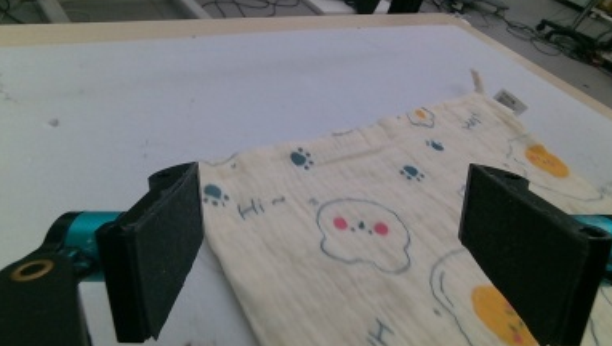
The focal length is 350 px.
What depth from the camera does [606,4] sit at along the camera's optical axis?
3129mm

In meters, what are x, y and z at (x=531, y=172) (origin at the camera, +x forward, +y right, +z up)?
(0.286, 0.183, 0.001)

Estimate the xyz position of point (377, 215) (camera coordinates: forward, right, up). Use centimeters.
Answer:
(21.3, 4.3, -2.6)

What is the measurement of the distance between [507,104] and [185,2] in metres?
1.713

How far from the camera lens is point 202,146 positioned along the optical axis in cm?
21.8

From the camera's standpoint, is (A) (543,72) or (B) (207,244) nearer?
(B) (207,244)

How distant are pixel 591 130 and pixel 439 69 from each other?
168mm

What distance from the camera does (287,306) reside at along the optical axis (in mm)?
160

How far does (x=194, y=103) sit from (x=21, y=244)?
0.438 feet

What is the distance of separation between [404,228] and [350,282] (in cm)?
5.5

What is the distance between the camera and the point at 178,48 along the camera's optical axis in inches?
11.45

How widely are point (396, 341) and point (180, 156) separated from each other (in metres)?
0.154

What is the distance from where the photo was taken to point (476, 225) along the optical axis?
95mm

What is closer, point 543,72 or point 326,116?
point 326,116

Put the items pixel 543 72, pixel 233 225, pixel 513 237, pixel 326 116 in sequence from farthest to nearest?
pixel 543 72, pixel 326 116, pixel 233 225, pixel 513 237

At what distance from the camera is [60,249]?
0.071 m

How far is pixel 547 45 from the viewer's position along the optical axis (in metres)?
2.807

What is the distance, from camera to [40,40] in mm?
257

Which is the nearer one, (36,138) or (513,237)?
(513,237)

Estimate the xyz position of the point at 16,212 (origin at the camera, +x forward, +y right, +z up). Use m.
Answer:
(0.159, -0.136, -0.018)

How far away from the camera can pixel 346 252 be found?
18.9 cm

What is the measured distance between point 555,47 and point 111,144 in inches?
138.39

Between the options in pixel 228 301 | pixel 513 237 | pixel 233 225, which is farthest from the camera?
pixel 233 225
